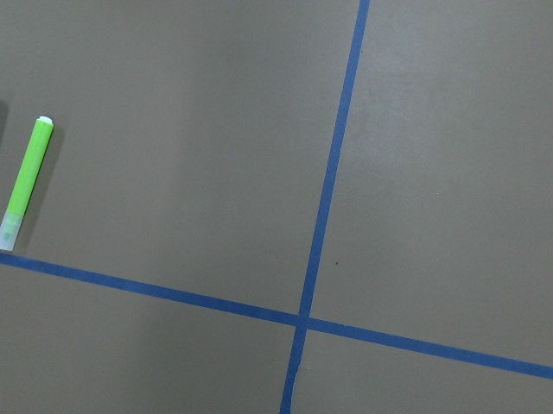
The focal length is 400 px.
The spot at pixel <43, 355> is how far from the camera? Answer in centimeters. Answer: 35.9 centimetres
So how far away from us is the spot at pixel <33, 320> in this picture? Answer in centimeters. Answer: 36.5 centimetres
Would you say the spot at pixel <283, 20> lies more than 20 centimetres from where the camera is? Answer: yep
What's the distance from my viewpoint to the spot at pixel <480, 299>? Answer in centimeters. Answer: 35.7 centimetres
